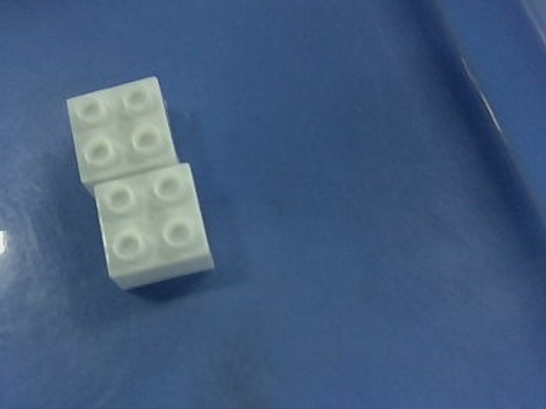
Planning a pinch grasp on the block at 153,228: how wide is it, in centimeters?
Around 3.1cm, I'd say.

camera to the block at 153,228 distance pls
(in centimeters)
20.9cm or so.

